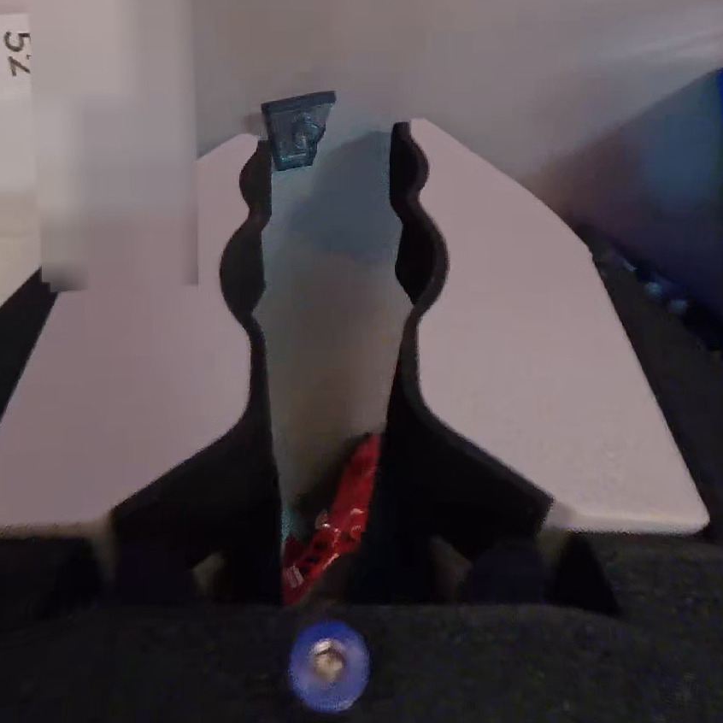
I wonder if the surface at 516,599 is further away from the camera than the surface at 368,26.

no

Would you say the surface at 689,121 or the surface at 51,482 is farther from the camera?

surface at 689,121

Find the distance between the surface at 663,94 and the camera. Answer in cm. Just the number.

14.0

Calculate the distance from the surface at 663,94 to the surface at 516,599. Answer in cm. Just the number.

12.0

